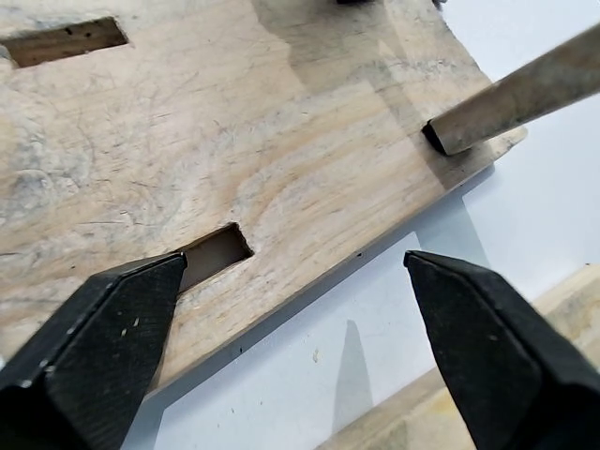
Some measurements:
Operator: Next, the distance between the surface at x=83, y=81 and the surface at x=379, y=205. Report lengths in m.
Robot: approx. 0.119m
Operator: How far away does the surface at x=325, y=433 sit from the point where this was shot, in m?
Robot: approx. 0.111m
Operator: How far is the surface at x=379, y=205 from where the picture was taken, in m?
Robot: approx. 0.121m
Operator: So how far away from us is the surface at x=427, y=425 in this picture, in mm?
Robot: approx. 115mm
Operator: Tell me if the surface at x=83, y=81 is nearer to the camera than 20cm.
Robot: yes
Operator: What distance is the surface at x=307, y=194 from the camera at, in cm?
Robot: approx. 11.5cm
